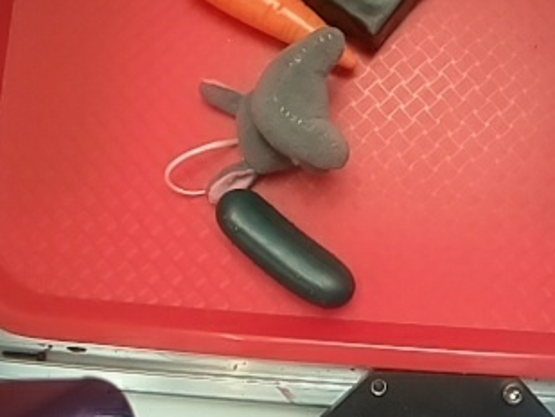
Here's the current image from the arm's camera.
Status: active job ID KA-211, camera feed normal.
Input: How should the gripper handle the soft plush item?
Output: Grip its body gently, avoiding the loop
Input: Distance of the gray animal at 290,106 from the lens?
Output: 239 mm
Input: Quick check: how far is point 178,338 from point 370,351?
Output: 89 mm
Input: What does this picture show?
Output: A red tray holds a gray plush toy, a dark green rounded object, an orange carrot-like item and part of a dark block.
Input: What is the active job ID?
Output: The active job ID is KA-211.
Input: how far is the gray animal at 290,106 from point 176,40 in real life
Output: 92 mm
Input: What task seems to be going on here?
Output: Picking up objects from a tray
